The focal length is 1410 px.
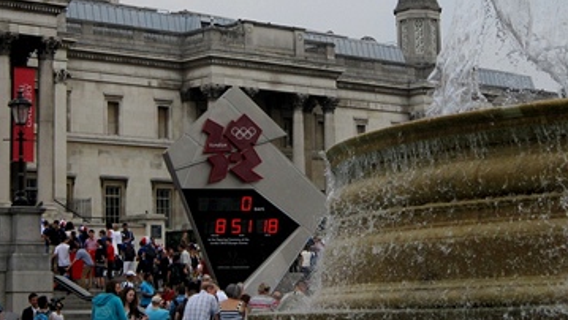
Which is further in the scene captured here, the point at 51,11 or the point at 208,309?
the point at 51,11

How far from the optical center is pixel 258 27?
64.7 metres

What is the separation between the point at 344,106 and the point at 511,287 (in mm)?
63886

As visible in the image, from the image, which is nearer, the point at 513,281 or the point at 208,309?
the point at 513,281

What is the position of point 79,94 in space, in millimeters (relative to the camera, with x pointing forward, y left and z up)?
(60597, 8773, 2821)

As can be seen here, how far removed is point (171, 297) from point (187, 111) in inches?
1536

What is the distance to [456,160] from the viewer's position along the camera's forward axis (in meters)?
7.81

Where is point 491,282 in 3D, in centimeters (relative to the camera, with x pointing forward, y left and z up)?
(727, -106, -63)

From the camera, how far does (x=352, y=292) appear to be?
319 inches

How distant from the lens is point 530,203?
7384 millimetres

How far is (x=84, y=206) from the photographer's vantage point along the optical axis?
58699 millimetres

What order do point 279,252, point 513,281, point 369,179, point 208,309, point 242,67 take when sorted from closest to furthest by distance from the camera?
point 513,281 → point 369,179 → point 208,309 → point 279,252 → point 242,67

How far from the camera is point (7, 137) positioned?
49.5 meters

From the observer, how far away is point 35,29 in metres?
49.8

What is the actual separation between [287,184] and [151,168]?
38983mm

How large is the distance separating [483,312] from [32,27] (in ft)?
145

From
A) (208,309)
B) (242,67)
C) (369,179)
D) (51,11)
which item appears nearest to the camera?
(369,179)

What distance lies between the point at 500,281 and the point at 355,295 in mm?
1062

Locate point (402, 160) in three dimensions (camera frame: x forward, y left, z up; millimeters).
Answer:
(8270, -693, -4)

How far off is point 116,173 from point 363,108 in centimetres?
1579

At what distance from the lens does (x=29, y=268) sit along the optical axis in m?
23.9

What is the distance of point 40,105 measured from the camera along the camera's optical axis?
51271 mm

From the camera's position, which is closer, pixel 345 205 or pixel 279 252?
pixel 345 205
